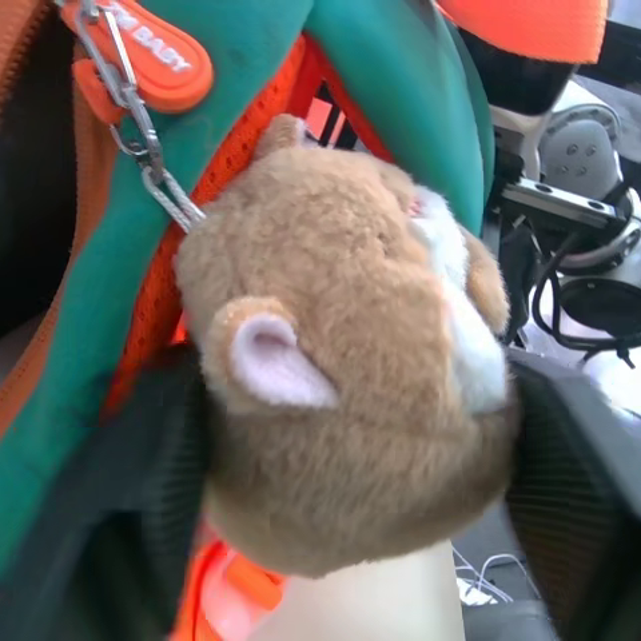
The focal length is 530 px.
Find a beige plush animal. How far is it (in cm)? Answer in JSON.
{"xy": [353, 387], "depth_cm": 7.0}
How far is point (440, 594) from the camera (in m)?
0.348
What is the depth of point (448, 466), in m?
0.073
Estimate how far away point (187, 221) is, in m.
0.083
